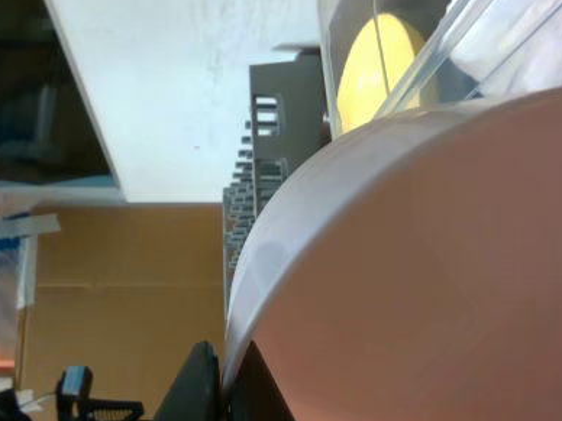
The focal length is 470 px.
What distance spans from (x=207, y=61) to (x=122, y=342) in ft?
2.640

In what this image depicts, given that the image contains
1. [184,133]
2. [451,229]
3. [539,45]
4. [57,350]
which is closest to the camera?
[451,229]

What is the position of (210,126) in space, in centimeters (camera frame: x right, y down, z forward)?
(-13.2, -15.6, 86.2)

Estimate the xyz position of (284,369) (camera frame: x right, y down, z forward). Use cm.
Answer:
(0.1, 4.3, 12.8)

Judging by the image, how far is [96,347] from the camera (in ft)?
3.799

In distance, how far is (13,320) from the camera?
1147mm

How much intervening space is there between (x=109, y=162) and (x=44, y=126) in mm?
187

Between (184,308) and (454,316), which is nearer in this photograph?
(454,316)

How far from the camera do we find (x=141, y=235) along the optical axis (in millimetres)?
1236

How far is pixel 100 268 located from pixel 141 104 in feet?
1.957

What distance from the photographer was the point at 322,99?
64.1 centimetres

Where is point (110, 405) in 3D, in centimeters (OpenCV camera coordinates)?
(-20.7, 23.8, 54.9)

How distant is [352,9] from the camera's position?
294mm

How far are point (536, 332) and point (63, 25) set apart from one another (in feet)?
2.048

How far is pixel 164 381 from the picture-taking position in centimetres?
115.7

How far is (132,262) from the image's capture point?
3.994ft

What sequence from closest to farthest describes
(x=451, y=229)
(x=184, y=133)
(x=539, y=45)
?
(x=451, y=229), (x=539, y=45), (x=184, y=133)

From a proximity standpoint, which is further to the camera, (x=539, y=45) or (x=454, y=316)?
(x=539, y=45)

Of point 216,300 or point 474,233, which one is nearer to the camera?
point 474,233

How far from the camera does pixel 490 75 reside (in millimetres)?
246

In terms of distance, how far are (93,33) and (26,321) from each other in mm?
868

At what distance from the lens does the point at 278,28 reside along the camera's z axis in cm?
61.8

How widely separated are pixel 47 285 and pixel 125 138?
545 millimetres
